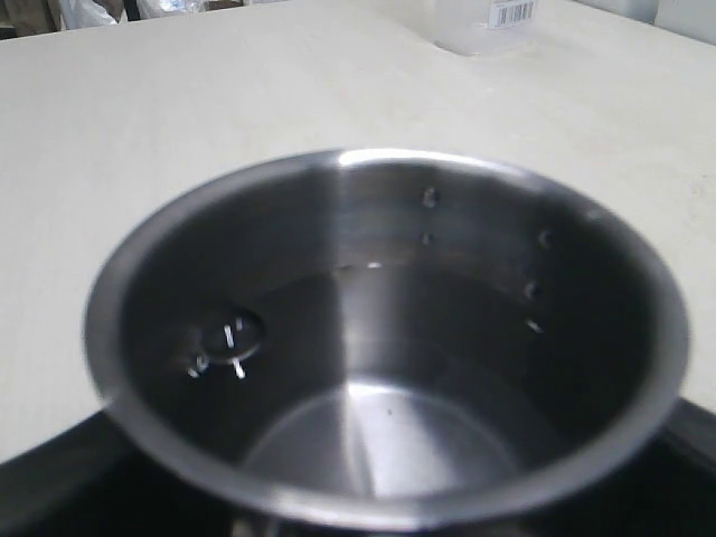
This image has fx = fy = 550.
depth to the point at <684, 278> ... 19.2 cm.
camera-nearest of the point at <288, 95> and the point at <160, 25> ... The point at <288, 95>.
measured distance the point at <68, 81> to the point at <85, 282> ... 22.8 cm.
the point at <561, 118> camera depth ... 29.9 cm.
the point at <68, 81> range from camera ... 37.1 cm.
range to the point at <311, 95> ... 33.8 cm.
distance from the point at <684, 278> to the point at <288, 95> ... 23.8 cm.
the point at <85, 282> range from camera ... 20.3 cm.
